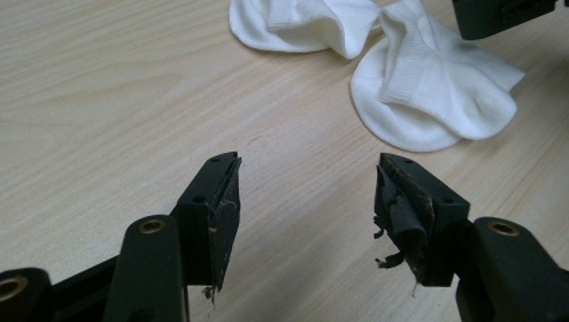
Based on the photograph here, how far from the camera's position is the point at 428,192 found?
73mm

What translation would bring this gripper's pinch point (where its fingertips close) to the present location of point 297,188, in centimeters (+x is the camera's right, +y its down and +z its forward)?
(-0.4, 0.5, 2.2)

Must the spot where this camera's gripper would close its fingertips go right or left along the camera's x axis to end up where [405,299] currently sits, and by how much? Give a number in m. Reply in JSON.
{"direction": "right", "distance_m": 0.039}

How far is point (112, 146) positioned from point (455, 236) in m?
0.141

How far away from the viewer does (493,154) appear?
6.24 inches

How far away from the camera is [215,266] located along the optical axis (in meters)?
0.069

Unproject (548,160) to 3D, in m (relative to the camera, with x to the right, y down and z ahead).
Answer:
(0.146, -0.001, 0.161)

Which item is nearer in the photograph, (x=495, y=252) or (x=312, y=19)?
(x=495, y=252)

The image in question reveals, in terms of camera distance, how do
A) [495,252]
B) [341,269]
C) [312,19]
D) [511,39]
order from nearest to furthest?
[495,252] → [341,269] → [312,19] → [511,39]

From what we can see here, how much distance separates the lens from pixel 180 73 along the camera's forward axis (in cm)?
16.4

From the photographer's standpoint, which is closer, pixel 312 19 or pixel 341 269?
pixel 341 269

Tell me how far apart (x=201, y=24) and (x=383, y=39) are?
0.393ft

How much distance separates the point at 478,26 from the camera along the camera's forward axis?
0.153 metres

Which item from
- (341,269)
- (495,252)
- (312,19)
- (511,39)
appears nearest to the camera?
(495,252)

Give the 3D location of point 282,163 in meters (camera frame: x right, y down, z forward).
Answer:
(-0.001, 0.001, 0.142)

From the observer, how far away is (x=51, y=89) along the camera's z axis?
0.489ft

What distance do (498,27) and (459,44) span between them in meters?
0.050

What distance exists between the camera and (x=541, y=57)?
0.210m

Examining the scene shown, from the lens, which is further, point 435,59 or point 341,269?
point 435,59

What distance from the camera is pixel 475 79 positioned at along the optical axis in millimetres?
164

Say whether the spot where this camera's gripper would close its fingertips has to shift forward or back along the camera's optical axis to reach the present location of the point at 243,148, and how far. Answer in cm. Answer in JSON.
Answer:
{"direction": "forward", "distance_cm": 3.0}

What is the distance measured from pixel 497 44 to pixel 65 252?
0.288 m

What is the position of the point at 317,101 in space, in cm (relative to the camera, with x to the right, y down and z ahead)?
(1.8, -3.4, 16.4)

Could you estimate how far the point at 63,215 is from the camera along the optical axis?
118mm

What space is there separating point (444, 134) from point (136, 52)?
0.181m

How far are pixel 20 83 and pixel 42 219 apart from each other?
0.264 ft

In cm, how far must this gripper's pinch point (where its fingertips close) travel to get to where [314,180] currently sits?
2.6
